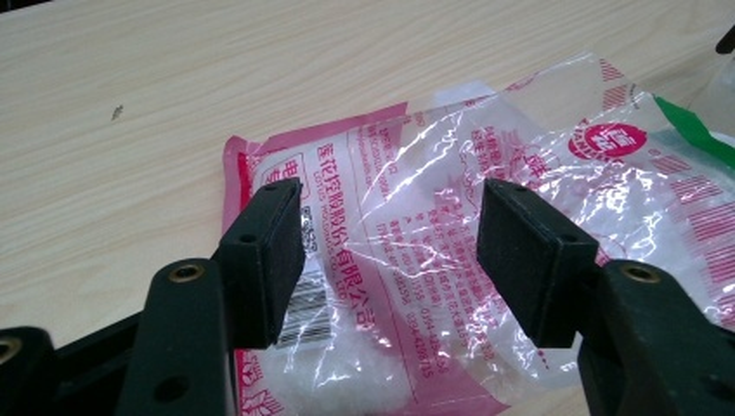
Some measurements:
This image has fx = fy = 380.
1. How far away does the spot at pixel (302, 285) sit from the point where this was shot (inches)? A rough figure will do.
~6 inches
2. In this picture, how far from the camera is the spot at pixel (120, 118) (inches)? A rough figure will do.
~10 inches
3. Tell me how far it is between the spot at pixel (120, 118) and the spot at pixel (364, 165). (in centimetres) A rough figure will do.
~20 centimetres
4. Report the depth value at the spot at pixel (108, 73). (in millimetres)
~285 millimetres
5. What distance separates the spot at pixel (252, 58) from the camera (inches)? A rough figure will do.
~11 inches
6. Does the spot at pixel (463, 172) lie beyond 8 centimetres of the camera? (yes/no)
Yes
